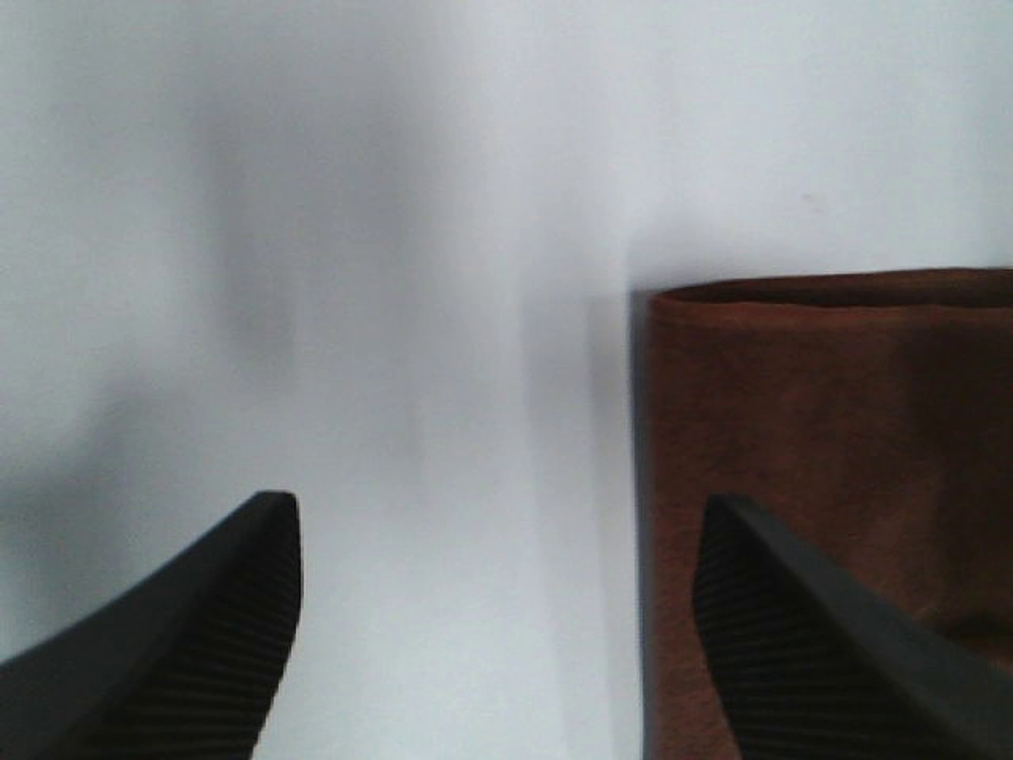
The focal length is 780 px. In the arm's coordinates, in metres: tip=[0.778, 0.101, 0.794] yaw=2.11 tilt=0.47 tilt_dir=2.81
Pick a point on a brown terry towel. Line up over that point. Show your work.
Brown terry towel: pixel (846, 399)
Where the gripper would land: (397, 462)
Error right in the image ≈ 0.129 m
Error up in the image ≈ 0.010 m
Image right, in the arm's axes = (cos(yaw), sin(yaw)) = (cos(2.11), sin(2.11)) = (-0.513, 0.858)
Image up, in the arm's axes = (-sin(yaw), cos(yaw)) = (-0.858, -0.513)
Move = error right · image right + error up · image up = 0.129 · (-0.513, 0.858) + 0.010 · (-0.858, -0.513) = (-0.075, 0.106) m
New position = tip + move = (0.778, 0.101) + (-0.075, 0.106) = (0.703, 0.207) m
Length of the move = √((-0.075)² + 0.106²) = 0.130 m
Lined up before the move (within 0.02 m)? 0.130 ≥ 0.02, so no
